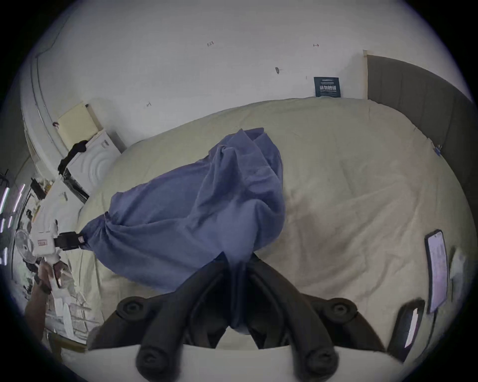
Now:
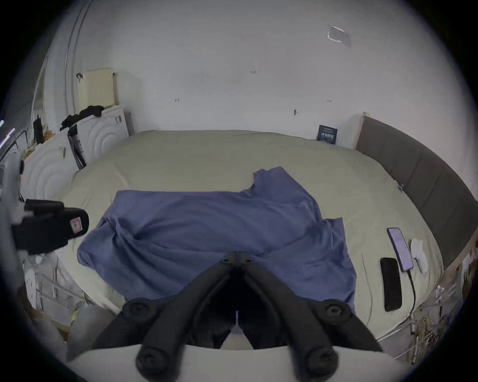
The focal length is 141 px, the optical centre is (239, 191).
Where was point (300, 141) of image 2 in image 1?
[292, 103]
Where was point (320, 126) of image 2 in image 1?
[316, 78]
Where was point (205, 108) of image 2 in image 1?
[178, 101]
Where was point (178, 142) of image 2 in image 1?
[153, 150]
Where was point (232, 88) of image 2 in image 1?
[196, 70]
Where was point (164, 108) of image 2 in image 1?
[142, 116]
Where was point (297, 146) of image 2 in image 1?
[285, 111]
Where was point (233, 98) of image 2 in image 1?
[202, 80]
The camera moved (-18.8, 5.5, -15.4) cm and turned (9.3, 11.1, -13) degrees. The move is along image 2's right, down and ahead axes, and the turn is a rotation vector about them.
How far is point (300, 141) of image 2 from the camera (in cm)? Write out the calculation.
Match in image 1: (292, 103)
Lens distortion: too large to triangulate
Depth by eye ~ 85.2 cm
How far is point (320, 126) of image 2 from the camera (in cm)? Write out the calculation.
Match in image 1: (316, 78)
Lens distortion: too large to triangulate
Depth by eye ~ 93.9 cm
